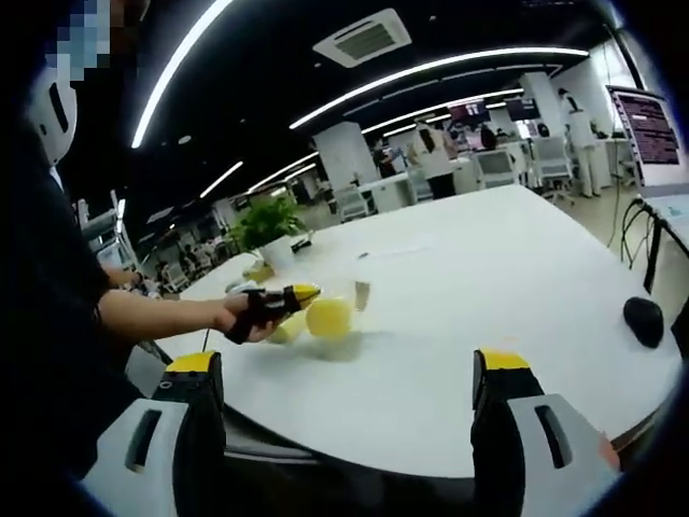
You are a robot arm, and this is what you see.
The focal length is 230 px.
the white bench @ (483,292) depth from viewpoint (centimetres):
35.3
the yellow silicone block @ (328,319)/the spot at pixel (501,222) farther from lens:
spot at pixel (501,222)
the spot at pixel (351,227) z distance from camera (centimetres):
121.6
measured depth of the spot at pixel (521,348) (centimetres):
21.4
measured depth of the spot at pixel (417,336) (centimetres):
33.4
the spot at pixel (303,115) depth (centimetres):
374.1
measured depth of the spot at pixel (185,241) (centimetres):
467.3
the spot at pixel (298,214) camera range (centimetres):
102.8
